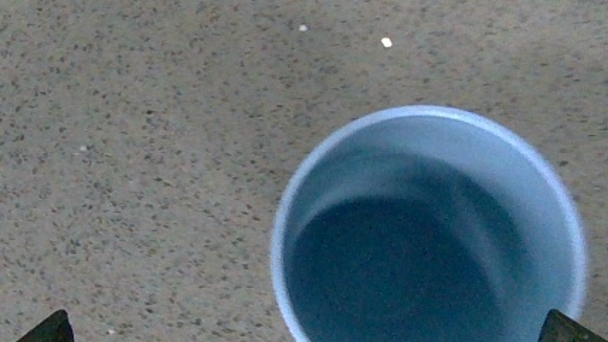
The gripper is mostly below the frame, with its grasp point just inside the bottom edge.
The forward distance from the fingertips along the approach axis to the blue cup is 12 cm.
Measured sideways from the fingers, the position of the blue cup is 7 cm right.
